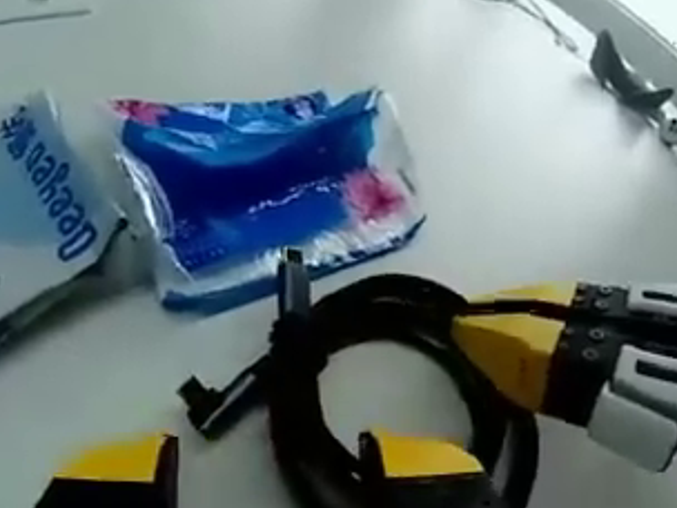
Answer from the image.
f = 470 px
What's the depth of the spot at (161,161) in this frame?
0.154 m
From the viewpoint of this shot, is the spot at (7,397) under 0.05 m away?
no
Report the point-to-point distance between the spot at (390,170) and the spot at (450,94).
0.169 m
I need the actual distance from the spot at (7,397) to the spot at (646,188), not the on-screen one.
0.582 m
So how far away from us is the spot at (390,170) in this picture?
0.238 m
What is the distance between the camera and the spot at (203,239)?
0.172 m
Estimate the distance that separates the spot at (203,239) and the spot at (435,192).
0.141 m
